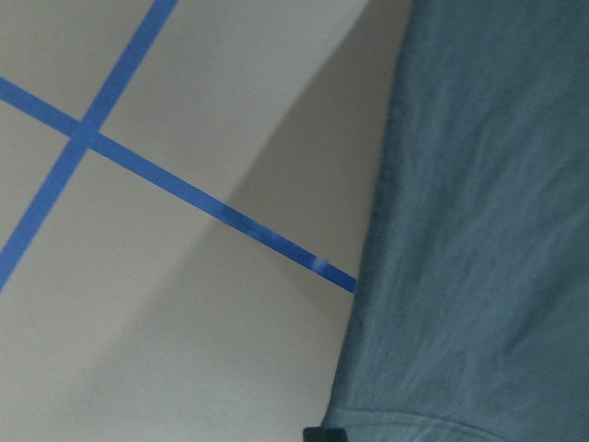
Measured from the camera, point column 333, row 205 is 277 millimeters away.
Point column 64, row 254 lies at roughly 235 millimeters from the camera.
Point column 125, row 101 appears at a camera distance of 232 millimeters.
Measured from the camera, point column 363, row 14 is 262 millimeters away.
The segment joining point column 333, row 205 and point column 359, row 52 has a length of 97 millimeters.
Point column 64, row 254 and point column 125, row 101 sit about 90 millimeters from each other.
